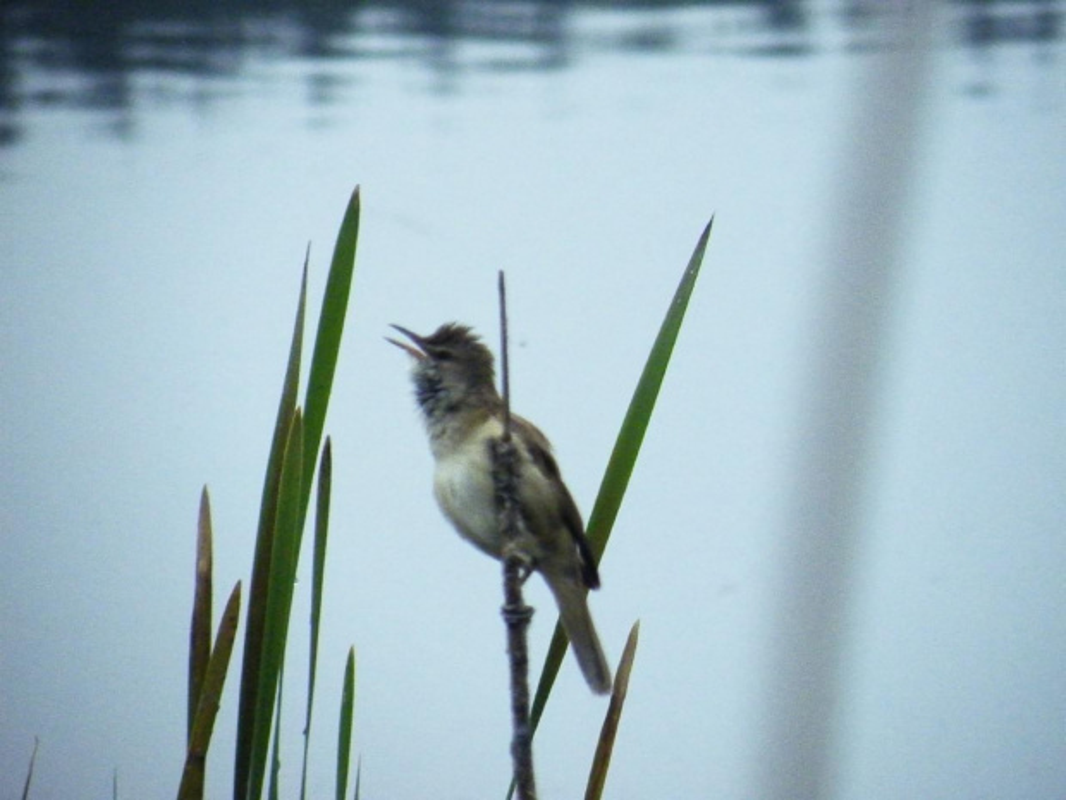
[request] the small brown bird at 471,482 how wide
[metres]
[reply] Best guess: 0.054 metres.
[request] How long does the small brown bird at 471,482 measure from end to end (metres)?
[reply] Roughly 0.182 metres.
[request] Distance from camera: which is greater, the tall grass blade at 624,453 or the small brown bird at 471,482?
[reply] The small brown bird is further away.
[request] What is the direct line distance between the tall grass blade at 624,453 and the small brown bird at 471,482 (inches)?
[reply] Looks like 7.0 inches.
